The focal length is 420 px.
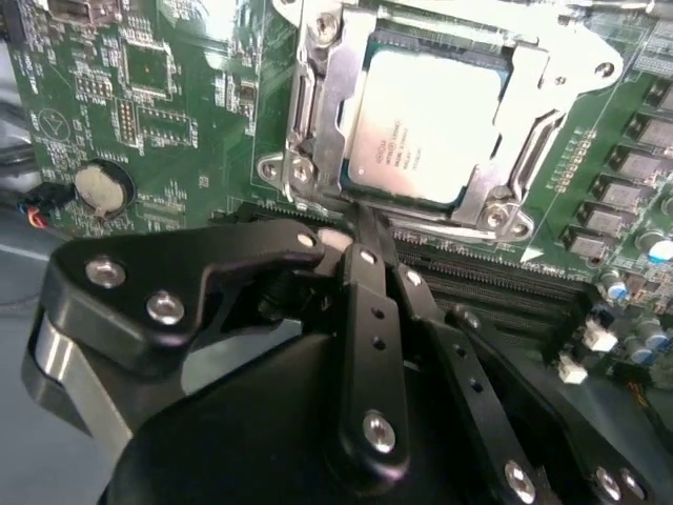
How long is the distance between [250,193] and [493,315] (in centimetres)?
11.3

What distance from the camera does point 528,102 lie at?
4.87 inches

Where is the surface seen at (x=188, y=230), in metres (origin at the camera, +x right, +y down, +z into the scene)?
(-0.032, -0.004, 0.090)

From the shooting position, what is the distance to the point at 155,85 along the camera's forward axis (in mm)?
144

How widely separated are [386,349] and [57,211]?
0.560 ft

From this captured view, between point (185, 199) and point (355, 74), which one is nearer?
point (355, 74)

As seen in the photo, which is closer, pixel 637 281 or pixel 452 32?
pixel 452 32

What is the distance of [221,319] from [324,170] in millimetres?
69

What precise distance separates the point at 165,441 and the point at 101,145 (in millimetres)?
142

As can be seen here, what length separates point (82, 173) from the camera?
0.161m

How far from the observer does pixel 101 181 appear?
162 mm

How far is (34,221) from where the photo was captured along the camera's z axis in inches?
6.25

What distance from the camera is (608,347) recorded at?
157 millimetres

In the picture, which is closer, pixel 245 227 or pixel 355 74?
pixel 245 227

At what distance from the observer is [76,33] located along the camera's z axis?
13.8 cm

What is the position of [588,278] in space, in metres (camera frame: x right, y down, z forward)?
(0.100, 0.011, 0.162)

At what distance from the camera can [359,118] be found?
5.22 inches
